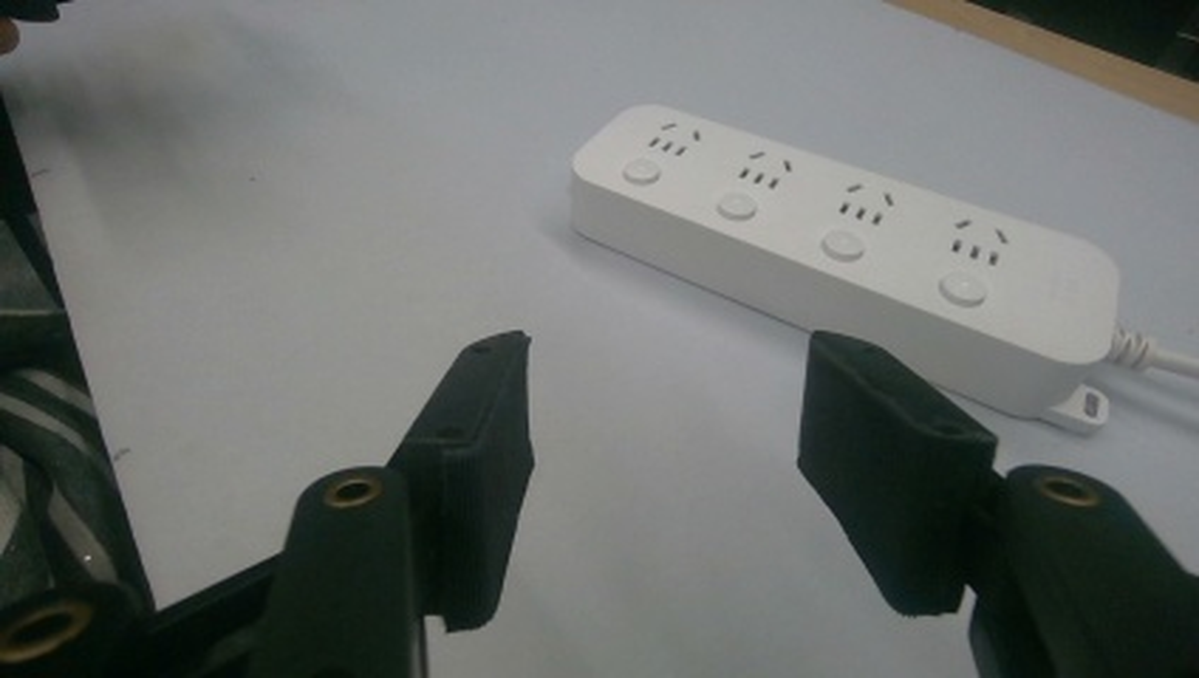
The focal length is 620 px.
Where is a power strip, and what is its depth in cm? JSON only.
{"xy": [852, 252], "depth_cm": 21.5}
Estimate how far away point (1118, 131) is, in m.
0.32
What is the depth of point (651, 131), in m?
0.27
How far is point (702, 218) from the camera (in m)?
0.23
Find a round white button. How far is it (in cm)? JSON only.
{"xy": [962, 289], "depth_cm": 20.4}
